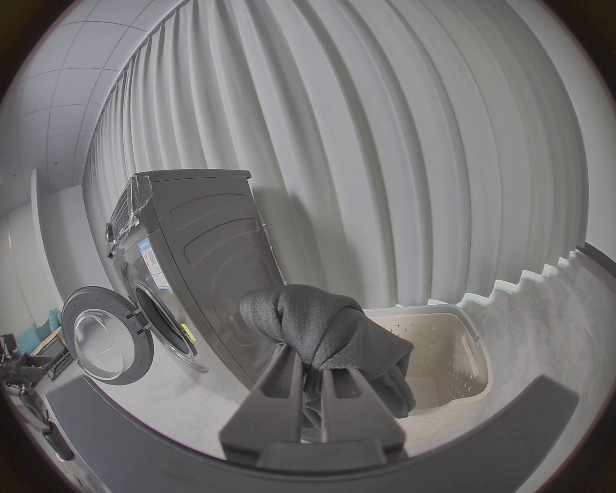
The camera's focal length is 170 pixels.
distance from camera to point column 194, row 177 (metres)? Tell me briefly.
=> Around 0.361 m.
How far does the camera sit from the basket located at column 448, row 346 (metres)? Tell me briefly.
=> Around 0.339 m.
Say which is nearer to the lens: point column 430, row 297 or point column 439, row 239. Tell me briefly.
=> Point column 439, row 239, I think.
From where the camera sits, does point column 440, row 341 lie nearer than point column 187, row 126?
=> Yep.
